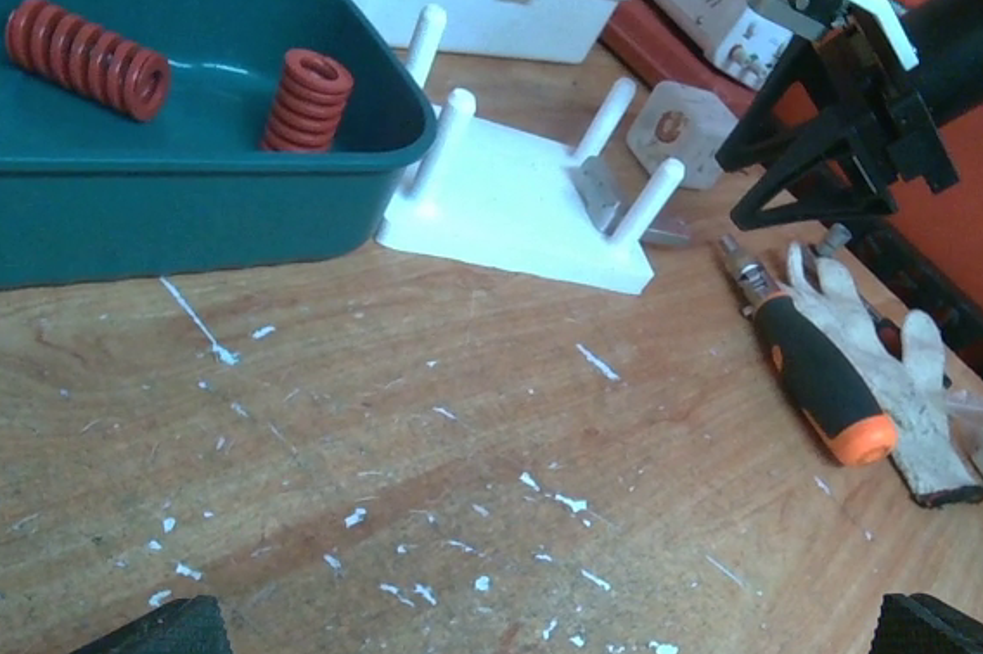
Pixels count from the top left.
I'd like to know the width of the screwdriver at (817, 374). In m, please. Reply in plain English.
The span of the screwdriver at (817, 374) from edge to edge is 0.034m.
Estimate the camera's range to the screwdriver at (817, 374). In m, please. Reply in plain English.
The estimated depth of the screwdriver at (817, 374) from the camera is 0.381m.
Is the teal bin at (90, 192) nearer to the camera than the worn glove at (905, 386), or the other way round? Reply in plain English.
Between the worn glove at (905, 386) and the teal bin at (90, 192), the one that comes first in depth is the teal bin.
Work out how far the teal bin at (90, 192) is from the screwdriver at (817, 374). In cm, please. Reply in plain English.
The estimated distance from the screwdriver at (817, 374) to the teal bin at (90, 192) is 34.7cm.
